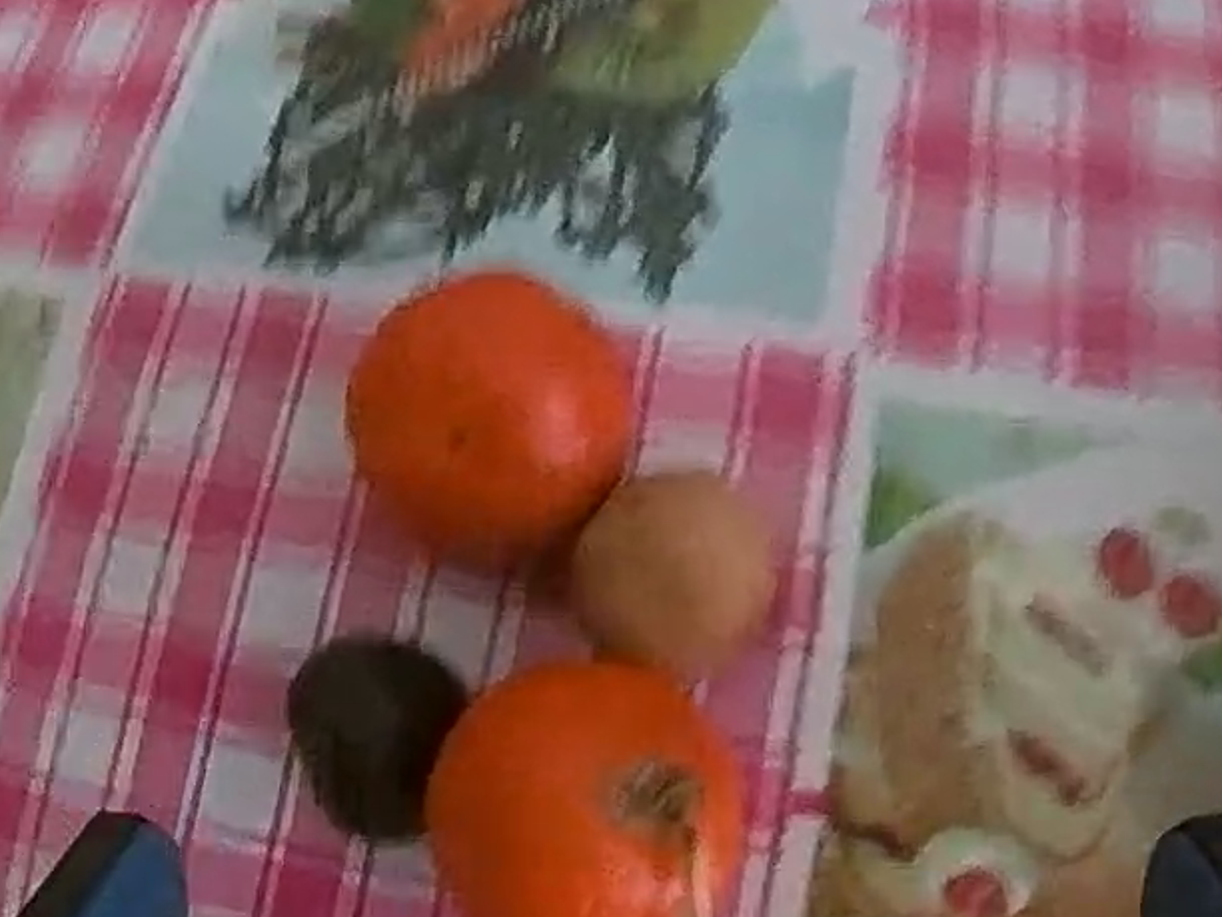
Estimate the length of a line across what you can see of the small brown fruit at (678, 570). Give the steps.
Physical size ≈ 2.4 cm
Opposite edges: (579, 537), (771, 601)
Size in the image = √((771 − 579)² + (601 − 537)²) = 202 px
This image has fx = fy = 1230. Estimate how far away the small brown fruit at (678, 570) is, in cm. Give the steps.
Distance from the camera = focal length × physical size / size in the image = 1230 × 2.4 / 202 = 14.6 cm
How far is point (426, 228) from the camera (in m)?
0.186
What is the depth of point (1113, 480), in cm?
16.3
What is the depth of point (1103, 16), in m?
0.186
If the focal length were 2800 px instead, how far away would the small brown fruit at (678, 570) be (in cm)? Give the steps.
Distance from the camera = focal length × physical size / size in the image = 2800 × 2.4 / 202 = 33.3 cm
